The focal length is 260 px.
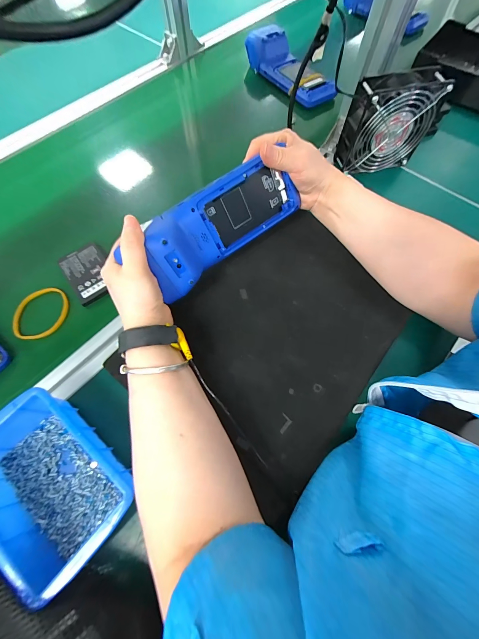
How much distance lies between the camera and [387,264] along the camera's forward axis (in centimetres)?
30.7

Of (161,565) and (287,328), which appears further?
(287,328)

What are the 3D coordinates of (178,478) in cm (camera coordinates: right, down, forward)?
(-4.7, 12.2, 20.3)

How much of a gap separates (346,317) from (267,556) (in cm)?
25.5

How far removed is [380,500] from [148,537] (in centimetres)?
16.9

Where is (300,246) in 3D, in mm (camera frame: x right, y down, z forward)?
(84, -102, 366)

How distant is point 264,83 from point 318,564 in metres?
0.754

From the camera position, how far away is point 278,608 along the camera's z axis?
133 mm

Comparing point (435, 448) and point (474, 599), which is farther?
point (435, 448)

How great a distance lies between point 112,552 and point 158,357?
0.194 meters

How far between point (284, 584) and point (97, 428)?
0.781ft

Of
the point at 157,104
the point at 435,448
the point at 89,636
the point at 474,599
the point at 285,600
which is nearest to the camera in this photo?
the point at 474,599

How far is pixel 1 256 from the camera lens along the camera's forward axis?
0.386 meters

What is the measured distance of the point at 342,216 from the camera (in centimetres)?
32.5

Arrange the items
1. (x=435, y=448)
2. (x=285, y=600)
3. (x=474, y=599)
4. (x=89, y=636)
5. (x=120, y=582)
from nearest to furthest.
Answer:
1. (x=474, y=599)
2. (x=285, y=600)
3. (x=435, y=448)
4. (x=89, y=636)
5. (x=120, y=582)

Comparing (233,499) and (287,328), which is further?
(287,328)

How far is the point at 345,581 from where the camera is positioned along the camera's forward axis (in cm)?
13.2

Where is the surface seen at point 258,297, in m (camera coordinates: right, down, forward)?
(0.025, -0.029, 0.348)

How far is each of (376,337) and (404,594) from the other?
0.236 m

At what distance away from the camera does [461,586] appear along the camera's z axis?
0.118m

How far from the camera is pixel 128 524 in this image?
0.850 ft

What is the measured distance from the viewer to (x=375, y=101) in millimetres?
341

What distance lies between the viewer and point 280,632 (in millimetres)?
123
